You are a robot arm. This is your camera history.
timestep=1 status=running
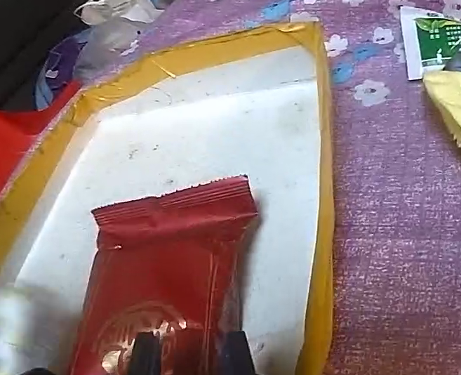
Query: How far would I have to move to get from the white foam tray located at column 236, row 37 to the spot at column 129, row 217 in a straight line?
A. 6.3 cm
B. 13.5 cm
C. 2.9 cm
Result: B. 13.5 cm
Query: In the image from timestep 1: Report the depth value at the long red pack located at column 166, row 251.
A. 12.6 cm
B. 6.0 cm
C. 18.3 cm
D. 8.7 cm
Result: C. 18.3 cm
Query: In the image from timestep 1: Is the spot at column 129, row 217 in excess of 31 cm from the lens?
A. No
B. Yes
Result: A. No
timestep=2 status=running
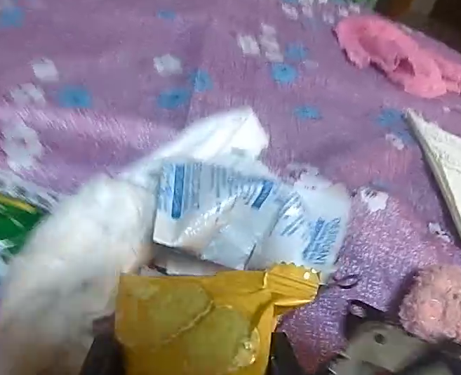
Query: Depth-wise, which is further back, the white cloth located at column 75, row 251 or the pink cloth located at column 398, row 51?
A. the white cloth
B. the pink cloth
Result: B. the pink cloth
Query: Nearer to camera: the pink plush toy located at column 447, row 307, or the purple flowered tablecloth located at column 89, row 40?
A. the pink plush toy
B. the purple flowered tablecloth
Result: A. the pink plush toy
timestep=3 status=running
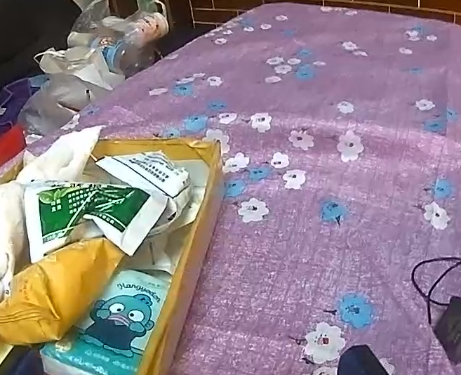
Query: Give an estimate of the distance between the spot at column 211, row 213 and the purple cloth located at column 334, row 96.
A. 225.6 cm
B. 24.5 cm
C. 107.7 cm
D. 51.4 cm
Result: B. 24.5 cm
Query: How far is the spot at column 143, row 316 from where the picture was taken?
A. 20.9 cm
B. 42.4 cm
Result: A. 20.9 cm
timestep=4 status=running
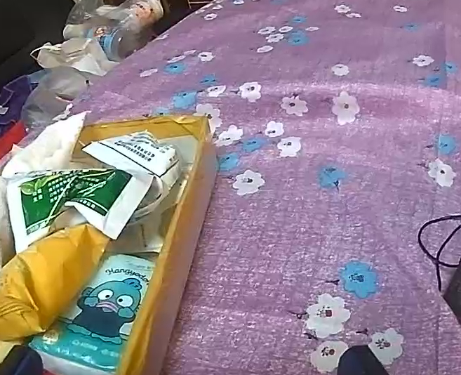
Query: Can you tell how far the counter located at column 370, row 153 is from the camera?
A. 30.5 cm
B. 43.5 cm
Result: A. 30.5 cm
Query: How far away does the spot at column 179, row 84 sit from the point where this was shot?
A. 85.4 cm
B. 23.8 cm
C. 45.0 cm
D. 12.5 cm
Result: C. 45.0 cm
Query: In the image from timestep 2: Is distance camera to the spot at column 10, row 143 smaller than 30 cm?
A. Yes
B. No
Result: A. Yes
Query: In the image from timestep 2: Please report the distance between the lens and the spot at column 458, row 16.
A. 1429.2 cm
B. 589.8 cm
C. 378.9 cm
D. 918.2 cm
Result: C. 378.9 cm
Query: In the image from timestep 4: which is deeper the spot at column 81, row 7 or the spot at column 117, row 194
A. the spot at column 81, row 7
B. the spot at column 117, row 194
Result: A. the spot at column 81, row 7
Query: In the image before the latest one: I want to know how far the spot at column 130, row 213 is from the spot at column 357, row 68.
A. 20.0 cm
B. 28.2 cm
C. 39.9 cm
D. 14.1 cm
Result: C. 39.9 cm
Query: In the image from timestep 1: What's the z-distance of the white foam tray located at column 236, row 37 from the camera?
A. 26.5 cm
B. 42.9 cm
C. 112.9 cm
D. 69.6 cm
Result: A. 26.5 cm
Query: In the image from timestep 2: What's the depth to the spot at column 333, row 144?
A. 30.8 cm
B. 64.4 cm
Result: A. 30.8 cm
